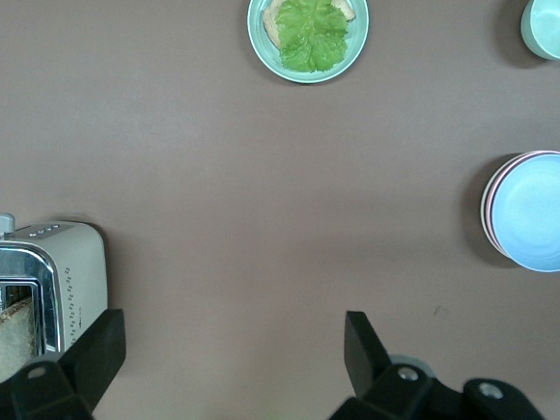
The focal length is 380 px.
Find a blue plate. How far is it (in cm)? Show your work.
Location: (534, 213)
Endpoints: (527, 160), (527, 267)
Span in pixels = 267 - 160 = 107 px
Real span ≈ 18.7 cm
Distance from the camera = focal length * real span / span in pixels = 380 * 18.7 / 107 = 66.4 cm
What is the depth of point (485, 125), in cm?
65.3
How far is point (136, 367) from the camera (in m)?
0.691
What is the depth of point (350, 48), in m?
0.625
